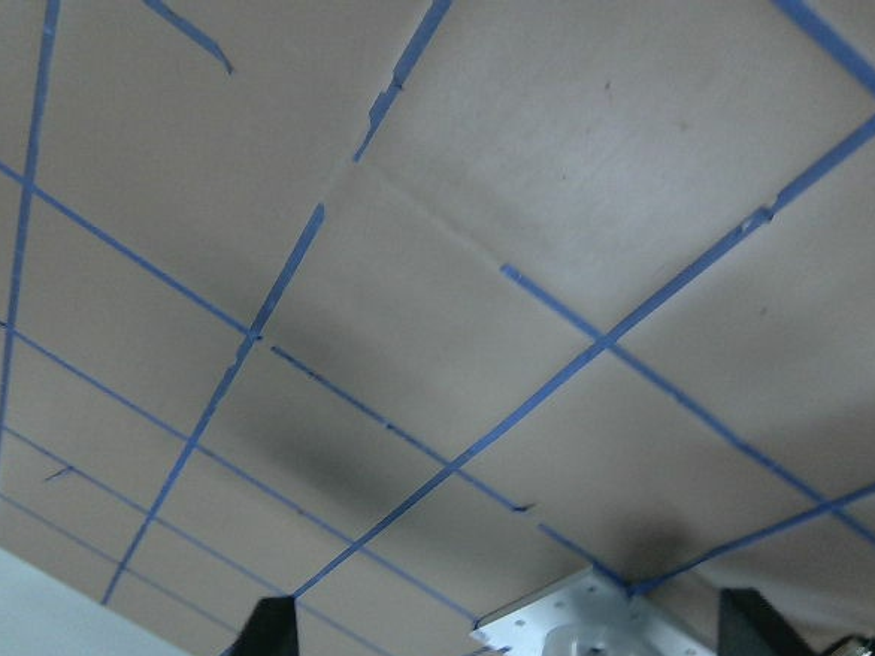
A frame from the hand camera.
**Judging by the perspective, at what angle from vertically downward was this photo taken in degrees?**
43

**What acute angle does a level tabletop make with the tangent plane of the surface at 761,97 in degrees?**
0

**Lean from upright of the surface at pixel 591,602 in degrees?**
90

